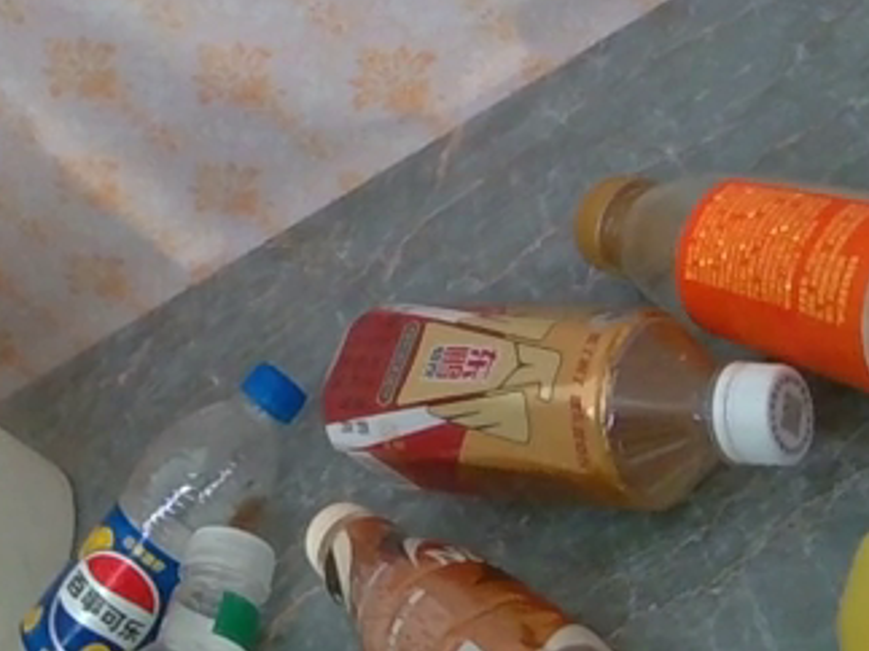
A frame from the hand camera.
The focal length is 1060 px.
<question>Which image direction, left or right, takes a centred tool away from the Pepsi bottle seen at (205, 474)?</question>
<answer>right</answer>
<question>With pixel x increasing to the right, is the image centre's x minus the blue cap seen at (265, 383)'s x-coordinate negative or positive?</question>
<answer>positive</answer>
